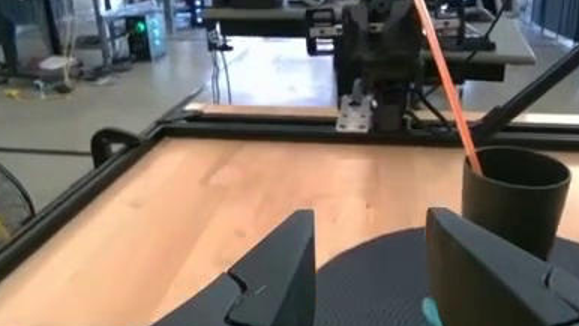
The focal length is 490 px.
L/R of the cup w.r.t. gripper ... right
